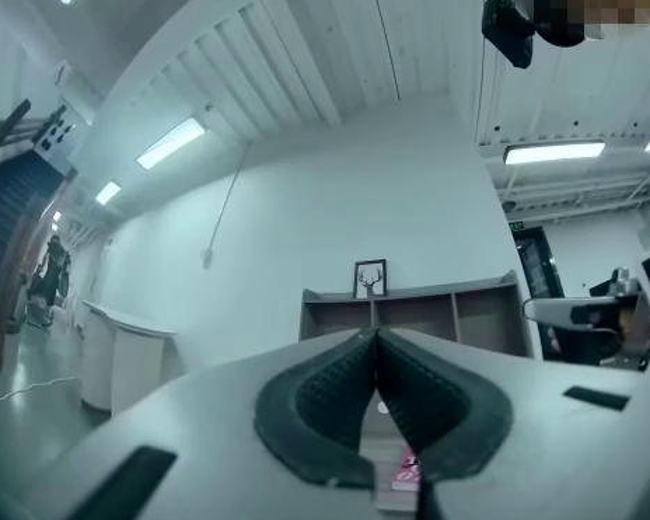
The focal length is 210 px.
**Question:** Is the distance from the camera to the point at (374, 121) smaller than the distance from the camera to the point at (491, 171)?
a. No
b. Yes
**Answer:** b

**Question:** Is the distance from the camera to the point at (474, 70) smaller than the distance from the camera to the point at (230, 97)?
a. No
b. Yes
**Answer:** b

**Question:** Is the distance from the camera to the point at (398, 401) smaller than the distance from the camera to the point at (199, 295)?
a. No
b. Yes
**Answer:** b

**Question:** Looking at this photo, what's the depth of the point at (311, 143)?
a. 158 centimetres
b. 99 centimetres
**Answer:** a

**Question:** What's the as-the-crow-flies distance from the point at (374, 121) to the point at (230, 97)?
a. 133 centimetres
b. 194 centimetres
c. 91 centimetres
**Answer:** a

**Question:** How far apart, point to point, are the point at (398, 401) and the point at (199, 295)?
a. 324 centimetres
b. 48 centimetres
c. 90 centimetres
d. 171 centimetres
**Answer:** d

